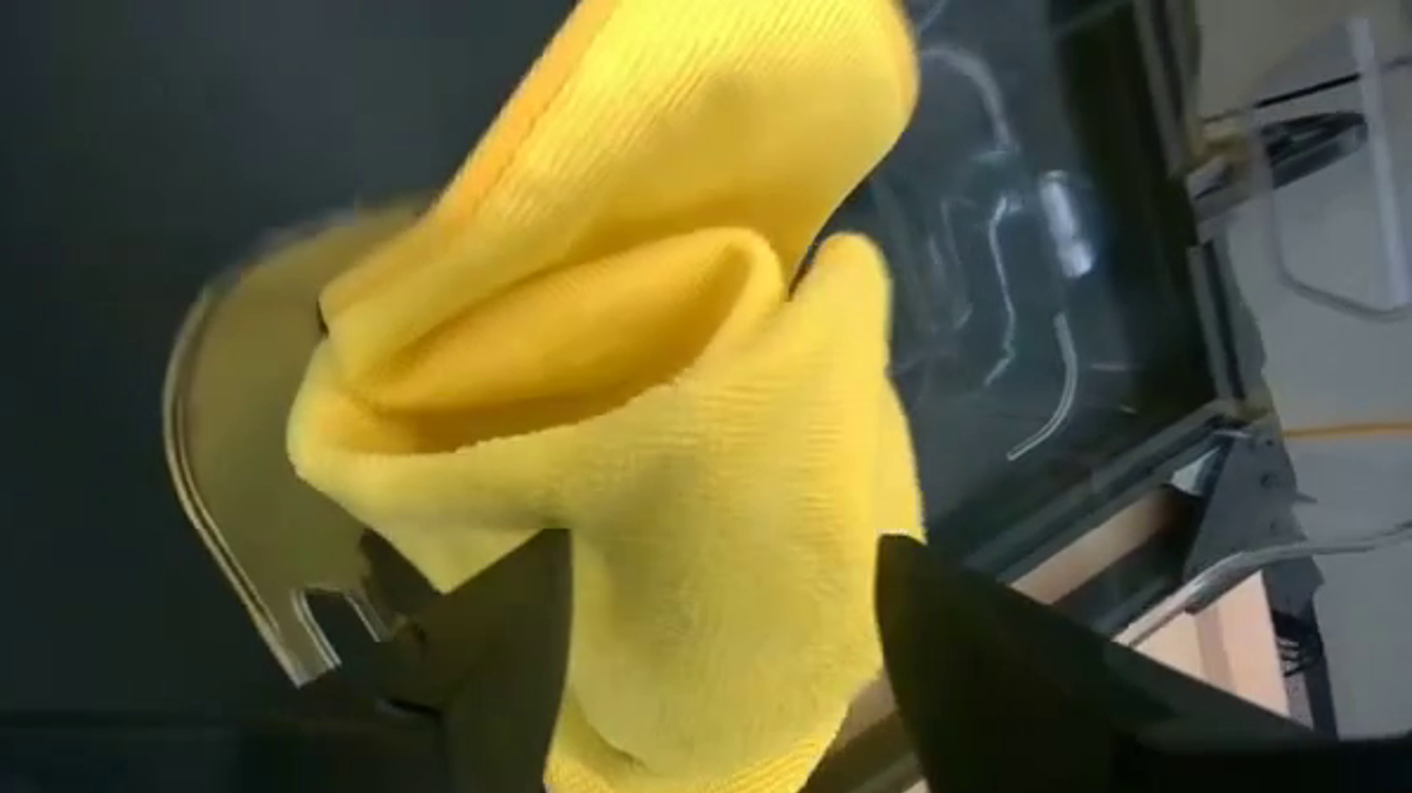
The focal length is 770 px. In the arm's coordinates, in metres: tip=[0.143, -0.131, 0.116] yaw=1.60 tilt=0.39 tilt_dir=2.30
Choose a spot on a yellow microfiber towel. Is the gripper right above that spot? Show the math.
Yellow microfiber towel: at (657, 404)
Spot straight below the gripper: (736, 557)
Offset right in the picture ≈ -0.014 m
Offset up in the picture ≈ 0.022 m
Picture right, in the arm's axes = (cos(yaw), sin(yaw)) = (cos(1.60), sin(1.60)) = (-0.029, 1.000)
Picture up, in the arm's axes = (-sin(yaw), cos(yaw)) = (-1.000, -0.029)
Move = offset right × picture right + offset up × picture up = -0.014 × (-0.029, 1.000) + 0.022 × (-1.000, -0.029) = (-0.022, -0.015) m
Target = tip + move = (0.143, -0.131) + (-0.022, -0.015) = (0.121, -0.146) m
Length of the move = √((-0.022)² + (-0.015)²) = 0.027 m
Lined up (within 0.02 m)? 0.027 ≥ 0.02, so no
